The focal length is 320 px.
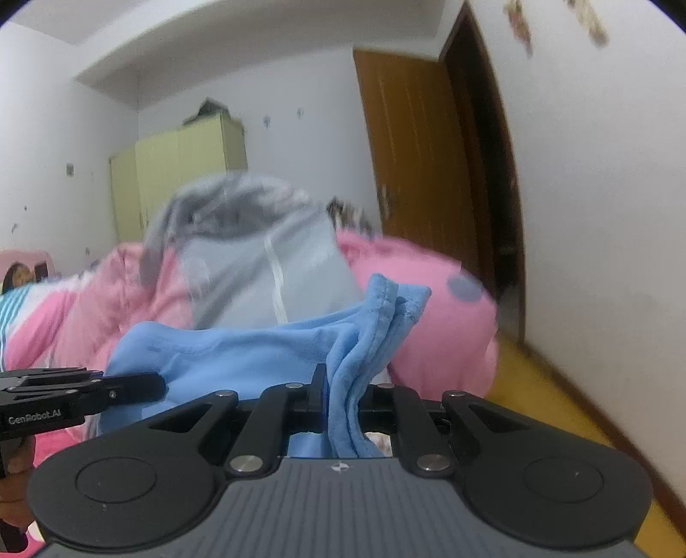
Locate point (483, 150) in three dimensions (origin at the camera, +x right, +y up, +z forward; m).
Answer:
(0.931, 0.946, 1.840)

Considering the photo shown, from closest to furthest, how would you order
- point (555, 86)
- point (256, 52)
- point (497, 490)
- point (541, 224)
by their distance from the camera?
point (497, 490)
point (555, 86)
point (541, 224)
point (256, 52)

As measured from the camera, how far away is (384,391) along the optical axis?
94 millimetres

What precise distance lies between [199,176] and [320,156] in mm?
876

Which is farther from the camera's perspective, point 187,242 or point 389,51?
point 389,51

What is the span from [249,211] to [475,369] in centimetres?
44.3

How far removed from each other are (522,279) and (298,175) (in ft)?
5.46

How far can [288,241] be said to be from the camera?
48.2cm

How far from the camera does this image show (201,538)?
0.118ft

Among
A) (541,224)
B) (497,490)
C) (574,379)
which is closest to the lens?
(497,490)

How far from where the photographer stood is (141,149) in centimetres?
187.4

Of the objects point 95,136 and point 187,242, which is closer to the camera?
point 187,242

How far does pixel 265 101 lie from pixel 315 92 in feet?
1.31

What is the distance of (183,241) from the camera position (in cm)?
52.4

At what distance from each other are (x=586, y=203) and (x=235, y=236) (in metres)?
1.04

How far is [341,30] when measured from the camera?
1.95 m

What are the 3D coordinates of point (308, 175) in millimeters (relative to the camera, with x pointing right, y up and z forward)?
(-249, 865, 2243)

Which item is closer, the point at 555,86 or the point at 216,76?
the point at 555,86

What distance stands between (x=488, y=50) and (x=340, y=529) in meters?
1.85

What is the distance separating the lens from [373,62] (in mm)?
1747

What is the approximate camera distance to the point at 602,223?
2.445ft

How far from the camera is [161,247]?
1.686 feet

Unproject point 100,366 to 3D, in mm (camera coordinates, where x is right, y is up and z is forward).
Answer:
(-491, -147, 513)
